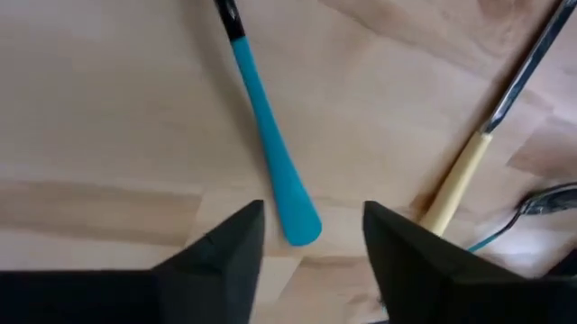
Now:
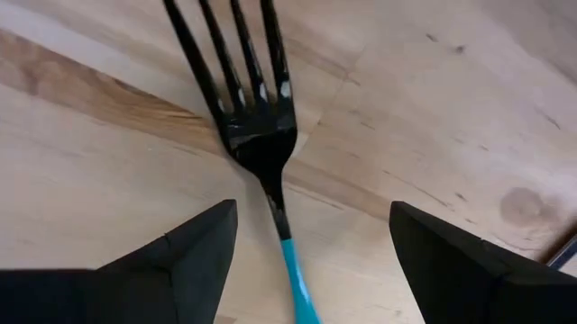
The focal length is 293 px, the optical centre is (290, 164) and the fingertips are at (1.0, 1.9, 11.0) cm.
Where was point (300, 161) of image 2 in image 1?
out of view
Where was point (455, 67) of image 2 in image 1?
out of view
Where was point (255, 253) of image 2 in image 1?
[203, 85]
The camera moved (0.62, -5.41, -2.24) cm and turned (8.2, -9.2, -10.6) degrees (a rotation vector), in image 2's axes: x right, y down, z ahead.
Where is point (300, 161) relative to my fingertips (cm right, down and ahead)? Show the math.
In image 1: out of view, so can't triangulate
Estimated depth ≈ 10.8 cm
Right of the camera = (x - centre x) × depth / focal length = (300 - 290) × 10.8 / 293 = 0.4 cm
Down from the camera = (y - centre y) × depth / focal length = (161 - 164) × 10.8 / 293 = -0.1 cm
From the fingertips = (right, down, depth) - fingertips = (0.4, -0.1, 10.8) - (1.0, 1.9, 11.0) = (-0.6, -2.0, -0.2) cm
Between the fingers? no
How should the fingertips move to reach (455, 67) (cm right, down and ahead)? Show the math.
In image 1: out of view, so can't triangulate
Estimated depth ≈ 9.6 cm
Right of the camera = (x - centre x) × depth / focal length = (455 - 290) × 9.6 / 293 = 5.4 cm
Down from the camera = (y - centre y) × depth / focal length = (67 - 164) × 9.6 / 293 = -3.2 cm
From the fingertips = (right, down, depth) - fingertips = (5.4, -3.2, 9.6) - (1.0, 1.9, 11.0) = (4.4, -5.1, -1.4) cm
Between the fingers? no
